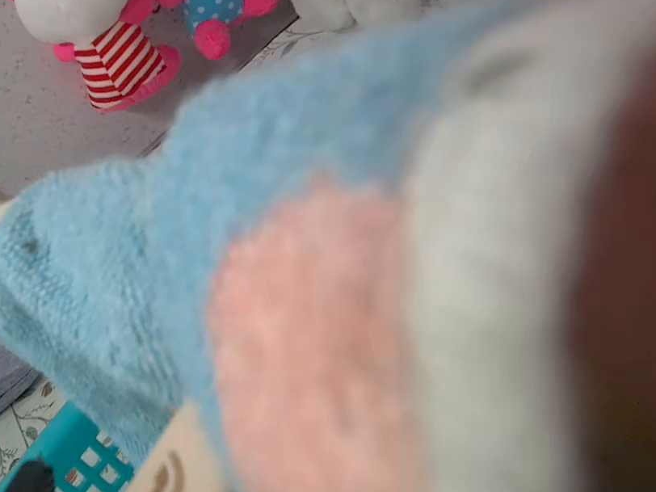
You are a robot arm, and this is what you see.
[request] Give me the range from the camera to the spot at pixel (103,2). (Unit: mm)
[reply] It's about 462mm away.
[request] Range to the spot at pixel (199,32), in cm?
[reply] Looks like 57.9cm.
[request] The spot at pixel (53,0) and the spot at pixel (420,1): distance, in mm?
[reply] Just about 338mm.
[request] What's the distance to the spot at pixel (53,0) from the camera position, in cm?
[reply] It's roughly 44.0cm from the lens.
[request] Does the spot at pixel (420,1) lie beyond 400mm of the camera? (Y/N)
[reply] Y
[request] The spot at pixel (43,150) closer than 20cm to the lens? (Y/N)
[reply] N
